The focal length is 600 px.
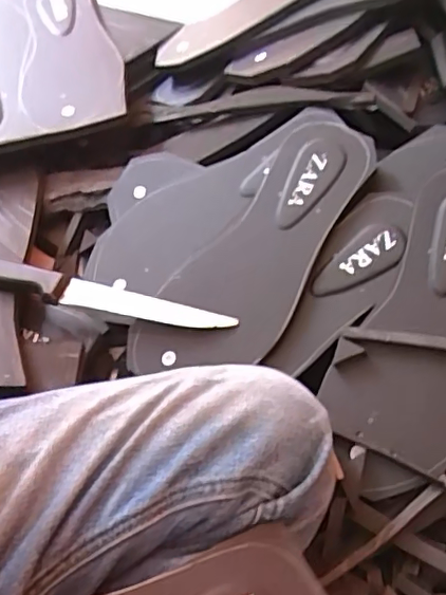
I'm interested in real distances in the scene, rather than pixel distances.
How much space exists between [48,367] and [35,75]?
12.45 inches

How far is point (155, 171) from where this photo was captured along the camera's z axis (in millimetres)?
546

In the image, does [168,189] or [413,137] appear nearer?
[413,137]

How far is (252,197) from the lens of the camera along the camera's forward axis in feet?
1.643

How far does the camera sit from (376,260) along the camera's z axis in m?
0.452

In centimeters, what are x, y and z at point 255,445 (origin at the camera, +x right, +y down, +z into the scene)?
(1.7, 8.0, 31.5)

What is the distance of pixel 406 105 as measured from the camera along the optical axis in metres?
0.489

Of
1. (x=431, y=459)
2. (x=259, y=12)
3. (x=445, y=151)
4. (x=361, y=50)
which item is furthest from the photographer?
(x=259, y=12)

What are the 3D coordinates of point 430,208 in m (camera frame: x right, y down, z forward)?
(0.151, -0.064, 0.440)

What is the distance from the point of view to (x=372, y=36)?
52.6 cm

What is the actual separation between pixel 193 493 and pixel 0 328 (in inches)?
9.26

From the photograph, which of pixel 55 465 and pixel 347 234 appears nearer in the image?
pixel 55 465

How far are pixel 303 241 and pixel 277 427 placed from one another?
0.185m

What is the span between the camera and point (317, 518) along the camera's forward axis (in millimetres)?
336

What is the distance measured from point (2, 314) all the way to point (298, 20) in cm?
36.8

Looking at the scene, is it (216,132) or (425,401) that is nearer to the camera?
(425,401)

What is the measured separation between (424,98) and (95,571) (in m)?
0.430

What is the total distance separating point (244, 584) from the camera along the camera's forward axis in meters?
0.285

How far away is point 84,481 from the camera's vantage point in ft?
1.033

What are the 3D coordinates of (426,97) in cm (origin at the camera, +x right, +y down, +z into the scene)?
(16.6, -16.1, 50.4)

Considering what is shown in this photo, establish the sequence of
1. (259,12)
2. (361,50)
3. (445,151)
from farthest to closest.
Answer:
(259,12) > (361,50) > (445,151)

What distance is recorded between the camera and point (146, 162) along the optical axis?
0.551 metres

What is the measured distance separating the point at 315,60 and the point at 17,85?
0.975 ft
